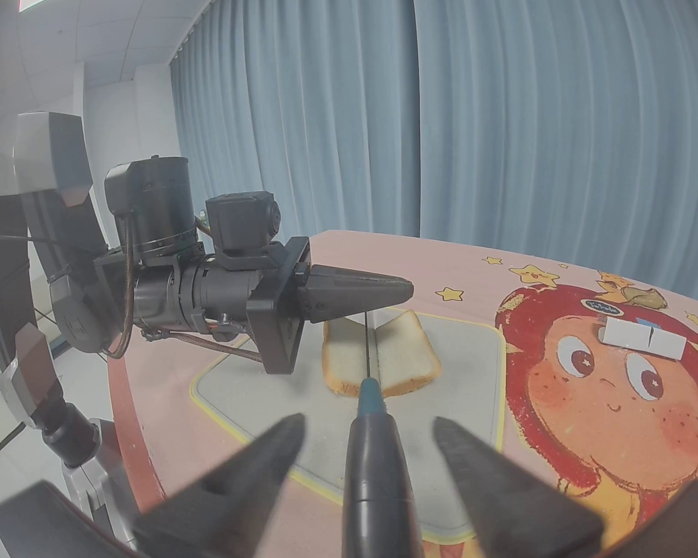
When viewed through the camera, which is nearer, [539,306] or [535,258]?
[539,306]

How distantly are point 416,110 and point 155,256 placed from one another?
1.036 metres

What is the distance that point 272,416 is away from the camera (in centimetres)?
15.9

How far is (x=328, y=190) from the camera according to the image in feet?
4.331

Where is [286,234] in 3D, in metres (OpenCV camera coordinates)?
(-0.454, -0.325, 1.695)

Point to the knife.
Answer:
(372, 503)

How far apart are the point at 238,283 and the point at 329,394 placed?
107 mm

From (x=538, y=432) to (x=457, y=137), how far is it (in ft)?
3.237

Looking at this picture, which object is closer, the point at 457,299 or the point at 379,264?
the point at 457,299

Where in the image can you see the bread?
(407, 358)

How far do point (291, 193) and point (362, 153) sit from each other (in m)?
0.617

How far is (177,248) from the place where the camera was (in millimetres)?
137

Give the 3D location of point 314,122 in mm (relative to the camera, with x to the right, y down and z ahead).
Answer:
(-202, -857, 1176)

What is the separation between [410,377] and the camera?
0.154 meters

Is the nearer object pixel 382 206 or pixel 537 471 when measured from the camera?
pixel 537 471

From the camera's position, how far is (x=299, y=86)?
3.681 feet

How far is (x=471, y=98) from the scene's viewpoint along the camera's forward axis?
2.224 feet

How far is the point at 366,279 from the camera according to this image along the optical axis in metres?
0.153

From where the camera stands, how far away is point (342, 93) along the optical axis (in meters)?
0.984
